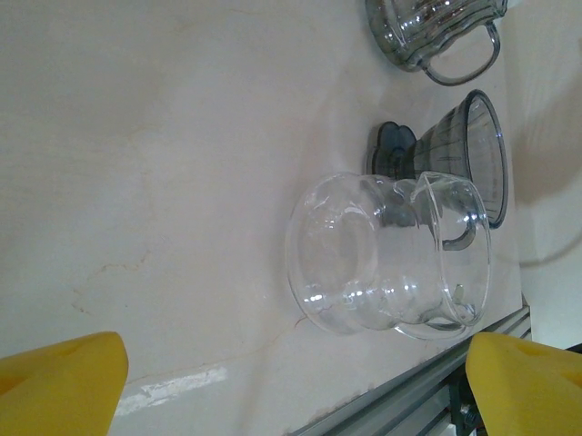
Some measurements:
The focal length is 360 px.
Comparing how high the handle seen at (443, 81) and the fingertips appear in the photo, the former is higher.
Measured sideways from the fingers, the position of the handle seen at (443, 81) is 14.8 cm to the right.
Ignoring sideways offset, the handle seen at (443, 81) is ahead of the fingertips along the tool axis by 31.0 cm.
